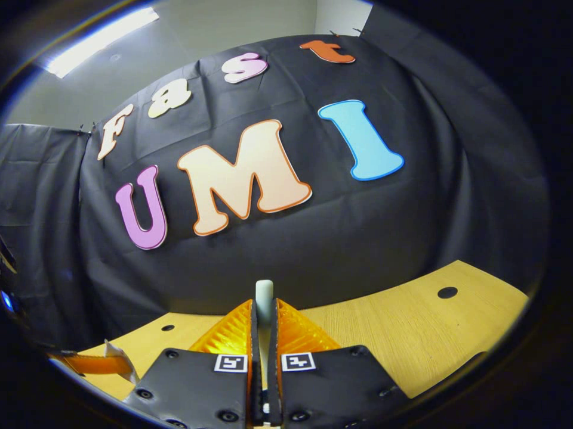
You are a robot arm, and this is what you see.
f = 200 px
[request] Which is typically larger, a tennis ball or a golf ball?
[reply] A tennis ball.
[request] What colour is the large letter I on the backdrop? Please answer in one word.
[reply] Blue
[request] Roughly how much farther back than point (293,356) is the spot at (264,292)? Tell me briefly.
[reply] Estimated 7.1 cm.
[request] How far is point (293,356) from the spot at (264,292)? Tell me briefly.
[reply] Just about 7.4 cm.
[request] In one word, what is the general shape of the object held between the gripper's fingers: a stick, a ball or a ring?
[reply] Stick
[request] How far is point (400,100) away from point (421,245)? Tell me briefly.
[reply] My estimate is 54.1 cm.
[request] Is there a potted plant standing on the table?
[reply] No, there is not.
